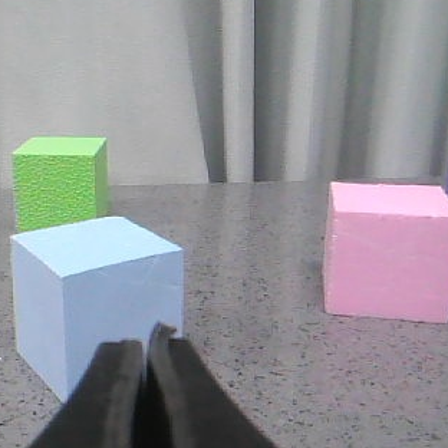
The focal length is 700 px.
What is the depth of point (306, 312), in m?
0.387
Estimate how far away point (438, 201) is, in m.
0.379
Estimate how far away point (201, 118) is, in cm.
65.1
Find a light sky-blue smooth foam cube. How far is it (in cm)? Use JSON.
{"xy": [95, 282], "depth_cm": 29.2}
